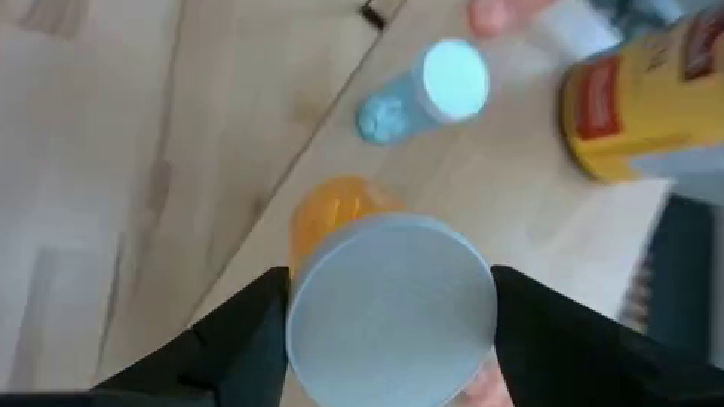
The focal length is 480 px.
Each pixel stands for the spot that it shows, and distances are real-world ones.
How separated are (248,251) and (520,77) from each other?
0.190m

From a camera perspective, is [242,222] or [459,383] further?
[242,222]

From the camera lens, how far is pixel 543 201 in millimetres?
291

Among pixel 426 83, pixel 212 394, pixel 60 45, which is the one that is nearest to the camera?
pixel 212 394

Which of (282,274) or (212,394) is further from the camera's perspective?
(282,274)

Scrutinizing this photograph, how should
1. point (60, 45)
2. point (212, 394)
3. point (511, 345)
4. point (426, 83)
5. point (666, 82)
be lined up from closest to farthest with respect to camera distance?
point (212, 394) < point (511, 345) < point (426, 83) < point (666, 82) < point (60, 45)

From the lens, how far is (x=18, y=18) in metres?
0.302

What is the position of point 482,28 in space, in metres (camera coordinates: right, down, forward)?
(0.068, -0.099, 0.275)

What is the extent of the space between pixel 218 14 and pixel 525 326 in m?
0.348

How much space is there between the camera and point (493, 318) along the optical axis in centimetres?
10.0

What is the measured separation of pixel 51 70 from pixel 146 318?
0.174 m

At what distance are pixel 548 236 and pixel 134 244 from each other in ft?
0.879

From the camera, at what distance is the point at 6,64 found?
29.8cm

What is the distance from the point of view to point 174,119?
0.342 m

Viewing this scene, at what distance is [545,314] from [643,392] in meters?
0.023

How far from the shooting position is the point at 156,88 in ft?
1.108

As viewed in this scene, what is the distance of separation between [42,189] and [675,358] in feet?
1.121

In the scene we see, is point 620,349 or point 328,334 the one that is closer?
point 620,349

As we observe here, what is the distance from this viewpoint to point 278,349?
89mm

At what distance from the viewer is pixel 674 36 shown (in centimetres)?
22.8

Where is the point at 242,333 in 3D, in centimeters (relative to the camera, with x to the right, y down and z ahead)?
(-1.8, 2.0, 7.2)

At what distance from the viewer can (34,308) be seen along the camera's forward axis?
29.5cm

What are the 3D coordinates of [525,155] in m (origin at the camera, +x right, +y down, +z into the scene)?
(0.097, -0.029, 0.287)
